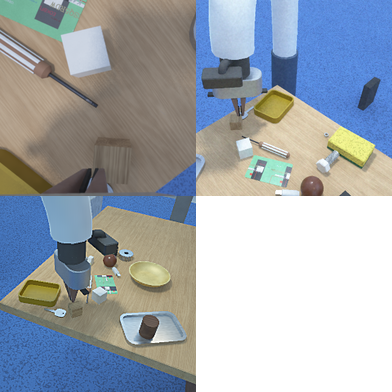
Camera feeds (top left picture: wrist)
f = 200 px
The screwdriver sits ten centimetres from the gripper's fingertips.
